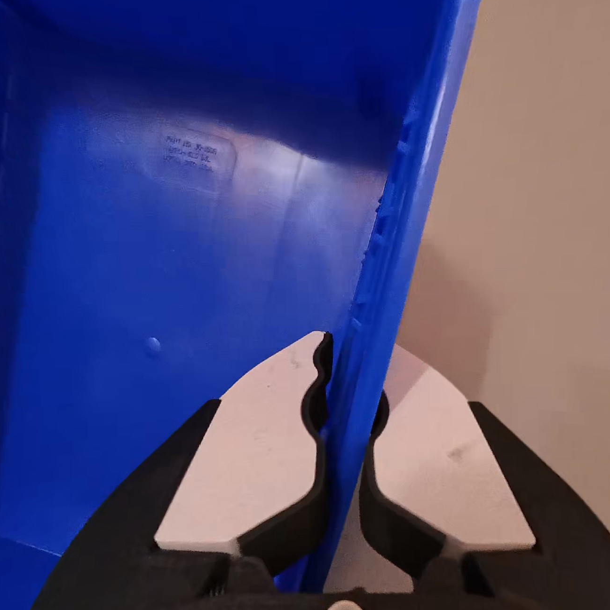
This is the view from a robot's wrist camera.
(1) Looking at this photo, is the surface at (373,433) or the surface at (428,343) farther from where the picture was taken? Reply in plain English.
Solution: The surface at (428,343), by depth.
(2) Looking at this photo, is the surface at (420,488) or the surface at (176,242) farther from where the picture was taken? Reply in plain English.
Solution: The surface at (176,242), by depth.
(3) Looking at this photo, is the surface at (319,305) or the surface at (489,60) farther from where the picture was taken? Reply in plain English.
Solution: The surface at (489,60), by depth.
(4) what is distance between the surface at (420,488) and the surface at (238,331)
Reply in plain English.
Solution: It's about 150 mm.
